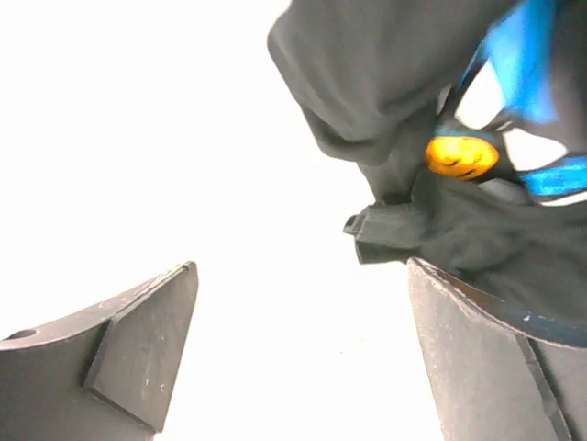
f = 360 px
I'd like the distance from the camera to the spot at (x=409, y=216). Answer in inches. Approx. 8.3 inches.
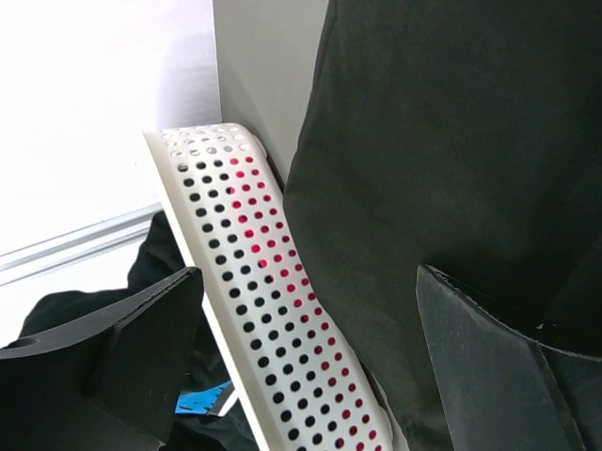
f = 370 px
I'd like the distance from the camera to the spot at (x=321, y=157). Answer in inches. Approx. 7.3 inches.
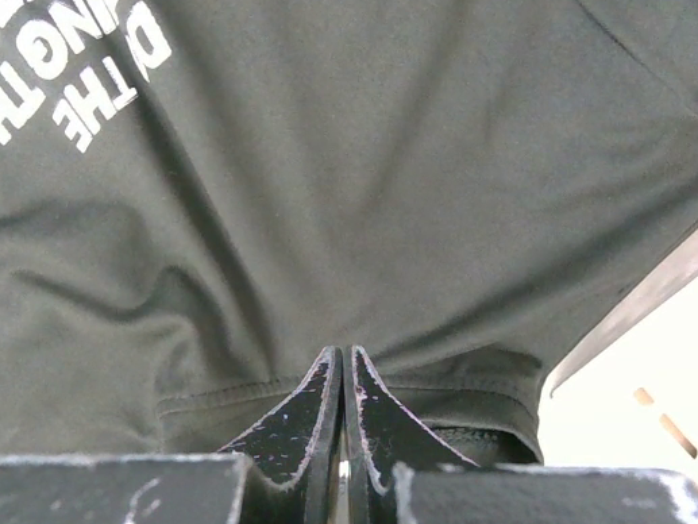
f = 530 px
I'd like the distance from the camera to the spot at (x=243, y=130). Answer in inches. Approx. 6.4 inches.
